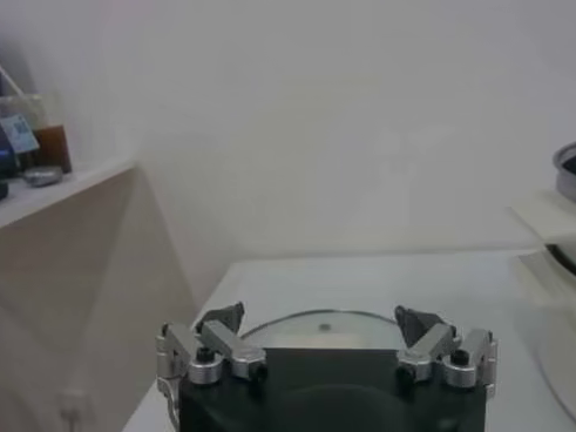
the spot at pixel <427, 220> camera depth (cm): 63
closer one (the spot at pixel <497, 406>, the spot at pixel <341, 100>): spot at pixel <497, 406>
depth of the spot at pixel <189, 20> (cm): 62
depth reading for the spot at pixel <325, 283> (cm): 60
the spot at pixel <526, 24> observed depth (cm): 52
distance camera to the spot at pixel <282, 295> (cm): 58
